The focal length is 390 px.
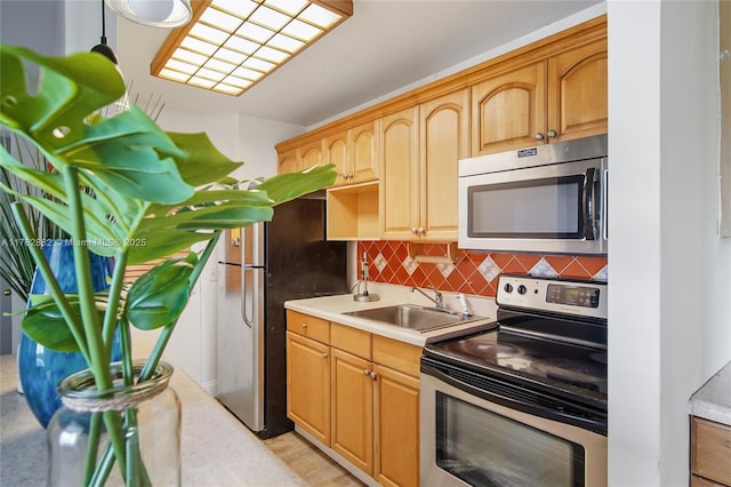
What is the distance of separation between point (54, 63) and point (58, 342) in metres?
0.31

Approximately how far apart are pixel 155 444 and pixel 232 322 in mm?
2782

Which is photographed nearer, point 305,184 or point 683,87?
point 305,184

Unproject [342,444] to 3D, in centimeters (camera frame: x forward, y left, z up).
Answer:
(232, 14, -119)

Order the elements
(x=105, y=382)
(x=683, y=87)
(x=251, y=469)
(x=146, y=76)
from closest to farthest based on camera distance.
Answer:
(x=105, y=382), (x=251, y=469), (x=683, y=87), (x=146, y=76)

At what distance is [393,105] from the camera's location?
2.40 metres

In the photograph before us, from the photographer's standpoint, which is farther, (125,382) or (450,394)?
(450,394)

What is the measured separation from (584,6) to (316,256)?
7.15ft

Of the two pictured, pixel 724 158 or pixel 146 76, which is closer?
pixel 724 158

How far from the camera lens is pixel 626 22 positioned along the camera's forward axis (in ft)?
3.27

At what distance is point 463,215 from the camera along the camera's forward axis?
1943 millimetres

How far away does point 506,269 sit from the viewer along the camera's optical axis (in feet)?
7.09

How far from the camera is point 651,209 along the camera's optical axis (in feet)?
3.15

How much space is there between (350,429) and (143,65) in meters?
2.51

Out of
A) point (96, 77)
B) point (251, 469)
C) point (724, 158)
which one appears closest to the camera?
point (96, 77)

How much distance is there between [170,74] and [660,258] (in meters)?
2.67

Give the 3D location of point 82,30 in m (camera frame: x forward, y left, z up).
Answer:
(1.29, 0.94, 0.71)

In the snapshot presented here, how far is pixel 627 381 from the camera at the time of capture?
1017 mm

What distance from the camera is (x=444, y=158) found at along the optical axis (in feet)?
6.98

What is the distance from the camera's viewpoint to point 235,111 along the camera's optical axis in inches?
129

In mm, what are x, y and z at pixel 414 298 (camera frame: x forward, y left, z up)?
(2705, -337, -384)

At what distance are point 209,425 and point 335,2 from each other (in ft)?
5.55

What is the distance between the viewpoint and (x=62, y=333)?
408mm
